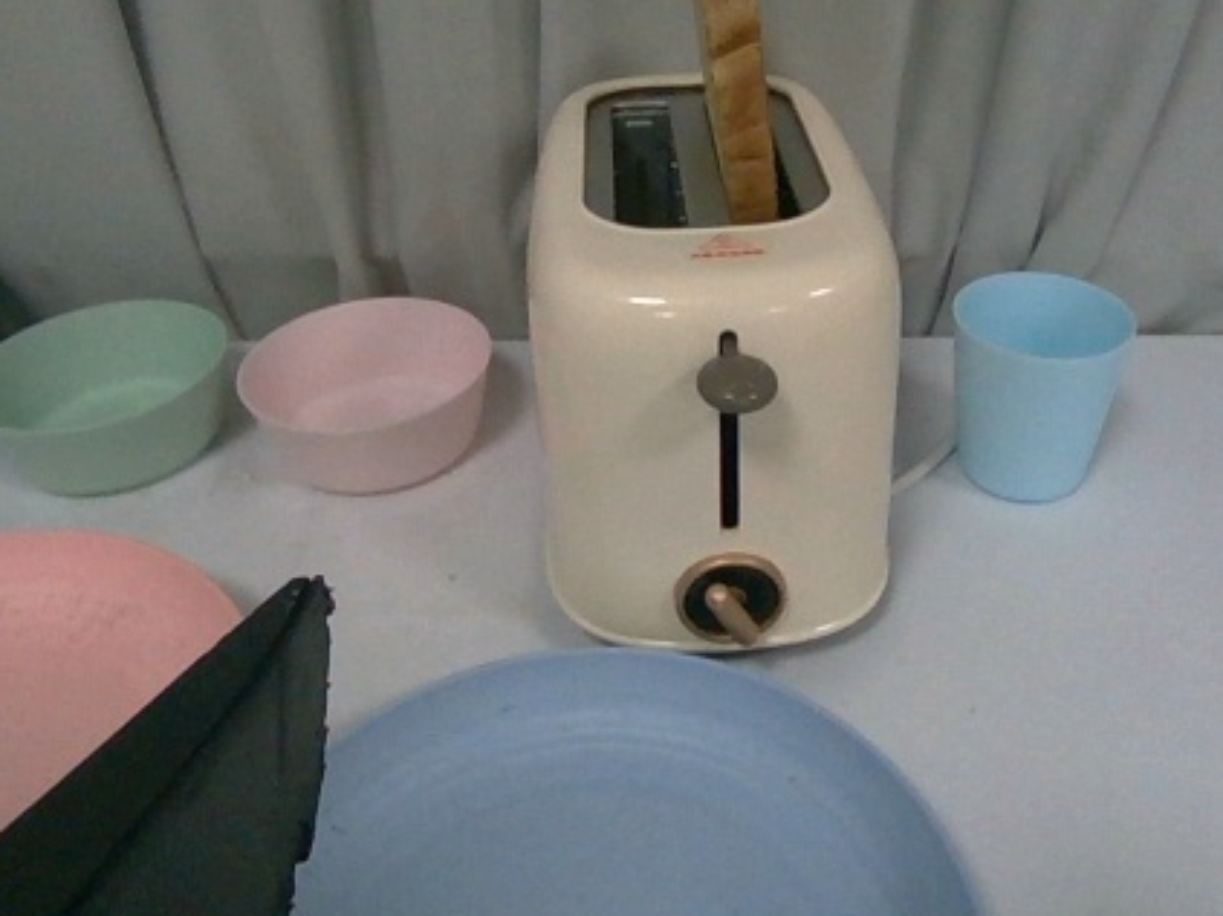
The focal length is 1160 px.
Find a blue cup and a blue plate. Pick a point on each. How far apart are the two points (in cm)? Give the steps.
Blue cup: pixel (1042, 414), depth ≈ 48.5 cm
Blue plate: pixel (585, 824), depth ≈ 36.9 cm
Difference across the image ≈ 22.2 cm
Depth difference = 48.5 − 36.9 = 11.6 cm
Distance = √(difference across the image² + depth difference²) = √(22.2² + 11.6²) = 25.0 cm
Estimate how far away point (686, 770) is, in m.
0.39
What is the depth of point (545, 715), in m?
0.40
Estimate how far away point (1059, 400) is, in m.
0.48
